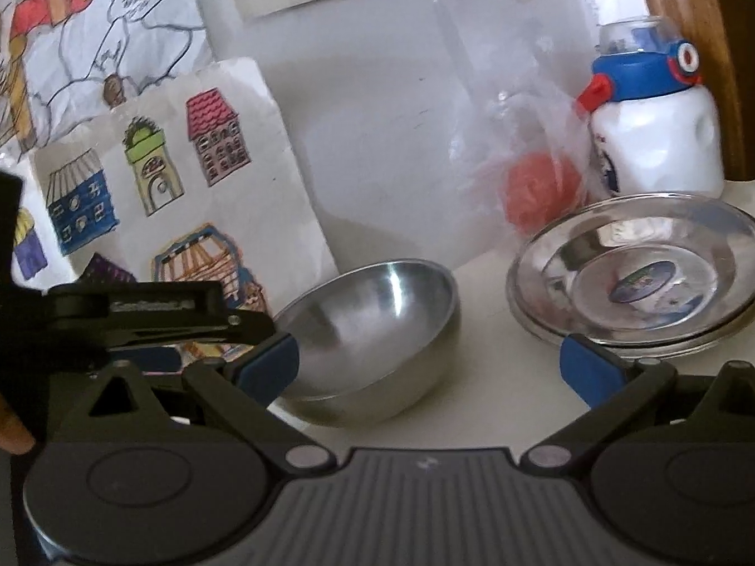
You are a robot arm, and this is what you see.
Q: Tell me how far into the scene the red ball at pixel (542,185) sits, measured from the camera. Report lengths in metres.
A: 0.303
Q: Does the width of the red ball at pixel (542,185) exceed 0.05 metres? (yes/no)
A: yes
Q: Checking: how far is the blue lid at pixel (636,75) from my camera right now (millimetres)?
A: 257
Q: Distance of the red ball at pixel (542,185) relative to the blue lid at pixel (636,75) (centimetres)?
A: 11.1
